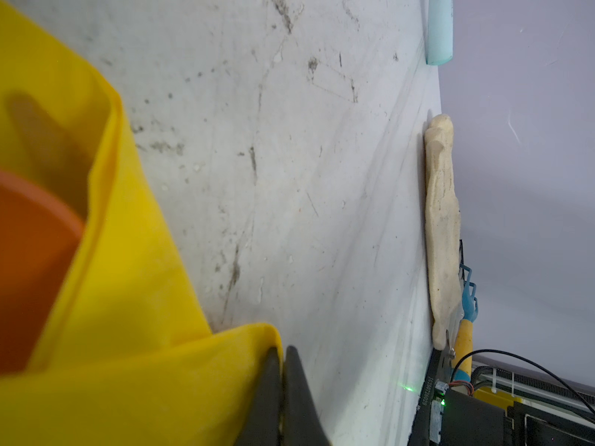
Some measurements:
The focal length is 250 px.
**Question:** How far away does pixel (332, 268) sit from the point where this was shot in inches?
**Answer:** 5.3 inches

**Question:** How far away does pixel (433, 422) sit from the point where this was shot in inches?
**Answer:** 10.5 inches

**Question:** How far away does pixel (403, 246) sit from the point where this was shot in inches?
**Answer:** 9.0 inches

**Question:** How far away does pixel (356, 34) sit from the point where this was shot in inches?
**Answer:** 6.3 inches

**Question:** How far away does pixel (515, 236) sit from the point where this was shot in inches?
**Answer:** 18.3 inches

